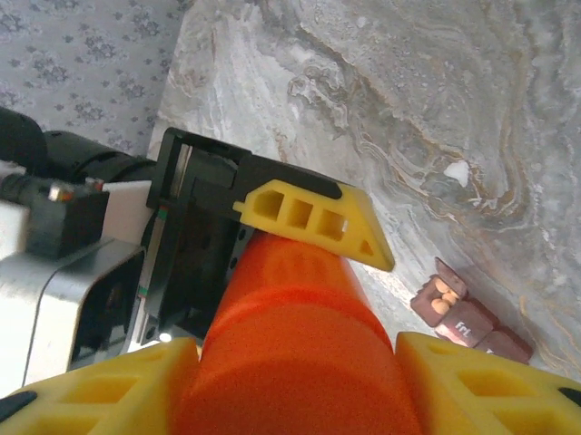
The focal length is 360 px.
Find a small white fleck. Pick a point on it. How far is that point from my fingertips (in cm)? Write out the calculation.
Where the fingertips would meet: pixel (295, 351), depth ≈ 9.3 cm
Small white fleck: pixel (456, 173), depth ≈ 29.0 cm
Ahead = object depth - fingertip depth = 29.0 - 9.3 = 19.7 cm
Right of the fingertips ≈ 13.4 cm
Down from the fingertips ≈ -7.2 cm
Total distance = sqrt(ahead^2 + right^2 + down^2) = sqrt(19.7^2 + 13.4^2 + (-7.2)^2) = 24.9 cm
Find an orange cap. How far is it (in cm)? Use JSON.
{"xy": [290, 354], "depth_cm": 6.8}
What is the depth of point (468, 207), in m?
0.284
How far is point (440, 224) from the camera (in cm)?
30.0
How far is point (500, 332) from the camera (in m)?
0.254
